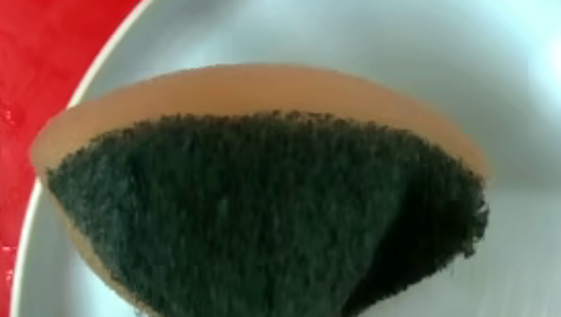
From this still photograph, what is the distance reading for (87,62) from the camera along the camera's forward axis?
0.139 metres

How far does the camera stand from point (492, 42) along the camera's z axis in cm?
17.2

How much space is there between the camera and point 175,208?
0.076 meters

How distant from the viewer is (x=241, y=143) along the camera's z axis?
0.249 ft

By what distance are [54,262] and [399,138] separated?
86 mm

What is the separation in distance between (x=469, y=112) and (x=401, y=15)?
32mm

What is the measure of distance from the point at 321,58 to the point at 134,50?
45mm

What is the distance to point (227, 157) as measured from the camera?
7.6 cm

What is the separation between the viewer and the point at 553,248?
0.606 ft

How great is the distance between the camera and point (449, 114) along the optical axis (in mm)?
171

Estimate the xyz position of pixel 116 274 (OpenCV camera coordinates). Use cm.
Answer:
(-1.9, 1.3, 7.8)

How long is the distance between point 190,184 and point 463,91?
4.47 inches

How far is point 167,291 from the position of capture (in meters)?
0.076

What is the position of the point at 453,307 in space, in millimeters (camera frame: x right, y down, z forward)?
(44, 38, 175)

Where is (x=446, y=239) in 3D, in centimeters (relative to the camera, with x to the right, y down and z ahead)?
(2.0, 1.0, 8.3)

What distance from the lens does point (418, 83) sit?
16.7 centimetres

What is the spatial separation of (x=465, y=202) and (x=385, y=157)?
0.51 inches
